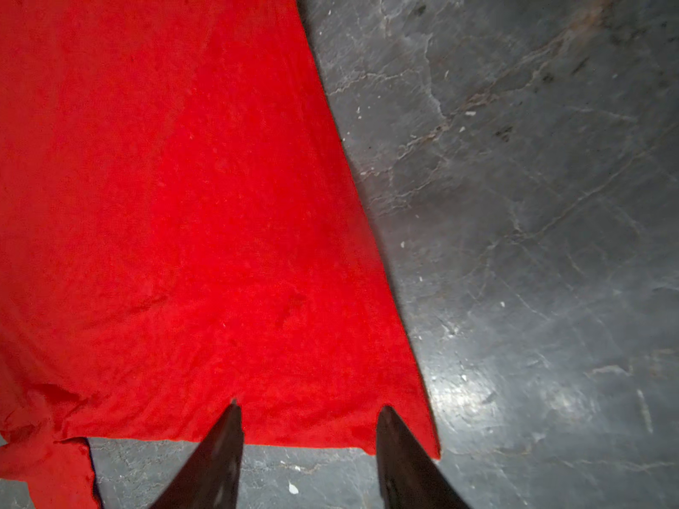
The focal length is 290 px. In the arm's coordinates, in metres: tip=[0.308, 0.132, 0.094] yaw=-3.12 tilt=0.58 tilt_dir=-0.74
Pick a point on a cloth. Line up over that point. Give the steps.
Cloth: pixel (142, 211)
Spot straight below the gripper: (368, 333)
Offset right in the picture ~ -0.186 m
Offset up in the picture ~ 0.073 m
Picture right, in the arm's axes = (cos(yaw), sin(yaw)) = (cos(-3.12), sin(-3.12)) = (-1.000, -0.022)
Picture up, in the arm's axes = (-sin(yaw), cos(yaw)) = (0.022, -1.000)
Move = offset right * picture right + offset up * picture up = -0.186 * (-1.000, -0.022) + 0.073 * (0.022, -1.000) = (0.188, -0.069) m
New position = tip + move = (0.308, 0.132) + (0.188, -0.069) = (0.496, 0.063) m
Length of the move = sqrt(0.188**2 + (-0.069)**2) = 0.200 m
Already lined up (within 0.02 m)? 0.200 >= 0.02, so no
